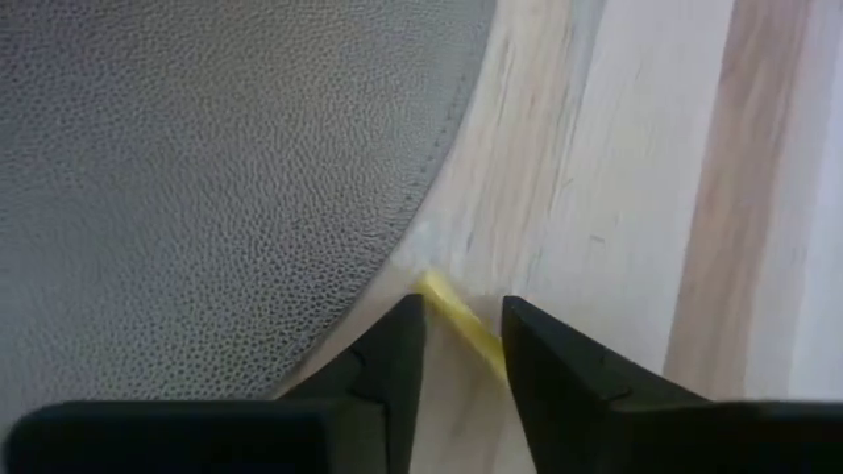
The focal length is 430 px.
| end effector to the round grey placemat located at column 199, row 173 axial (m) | 0.009 |
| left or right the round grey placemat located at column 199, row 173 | left |
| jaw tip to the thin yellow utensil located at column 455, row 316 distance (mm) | 3 |
